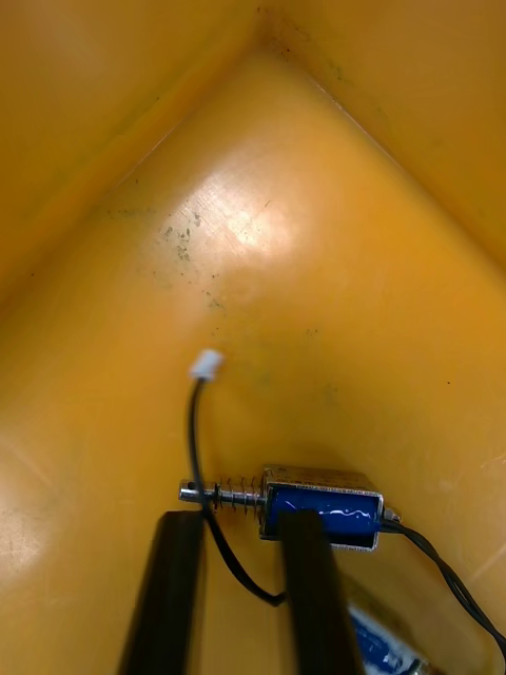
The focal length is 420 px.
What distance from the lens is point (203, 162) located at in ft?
0.380

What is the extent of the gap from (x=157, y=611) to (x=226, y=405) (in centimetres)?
5.4

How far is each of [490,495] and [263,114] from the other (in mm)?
125

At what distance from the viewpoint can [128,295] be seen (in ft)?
0.383

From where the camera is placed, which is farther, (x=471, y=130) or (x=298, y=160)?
(x=298, y=160)

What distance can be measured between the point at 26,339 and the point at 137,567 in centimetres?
7.3

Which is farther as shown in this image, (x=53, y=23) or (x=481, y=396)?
(x=481, y=396)

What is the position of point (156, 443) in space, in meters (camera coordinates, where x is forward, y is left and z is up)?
(0.118, 0.025, -0.033)

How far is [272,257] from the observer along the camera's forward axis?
4.58 inches

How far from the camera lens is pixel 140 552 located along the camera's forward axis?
0.118 metres

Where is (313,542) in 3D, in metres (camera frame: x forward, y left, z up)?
(0.090, -0.015, -0.047)

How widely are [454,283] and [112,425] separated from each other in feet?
0.344

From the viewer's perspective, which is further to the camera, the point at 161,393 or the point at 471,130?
the point at 161,393

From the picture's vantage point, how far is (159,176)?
0.116 metres

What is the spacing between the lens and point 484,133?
0.087 m

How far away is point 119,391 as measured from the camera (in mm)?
117

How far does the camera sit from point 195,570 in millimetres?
82

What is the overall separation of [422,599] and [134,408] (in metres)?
0.099

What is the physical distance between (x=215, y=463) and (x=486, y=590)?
0.086 metres

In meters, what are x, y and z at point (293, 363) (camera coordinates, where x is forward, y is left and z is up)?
(0.117, -0.014, -0.010)

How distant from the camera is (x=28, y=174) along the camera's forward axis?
90 millimetres
